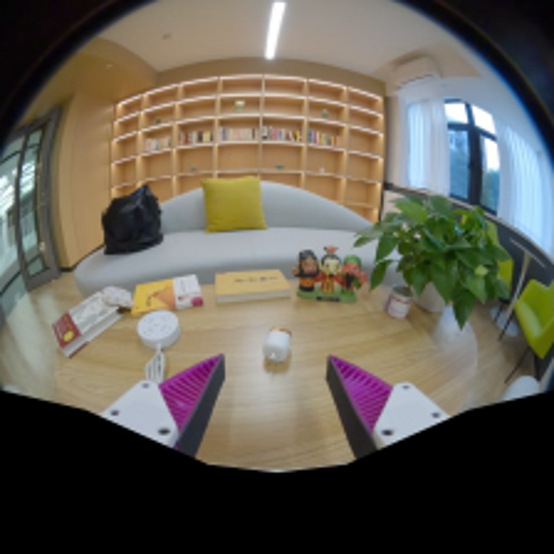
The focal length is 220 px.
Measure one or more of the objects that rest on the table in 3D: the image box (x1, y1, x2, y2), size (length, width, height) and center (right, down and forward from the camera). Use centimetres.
white bottle: [262, 326, 292, 361], [4.9, 4.5, 5.3], [0.2, 12.8, 38.0] cm

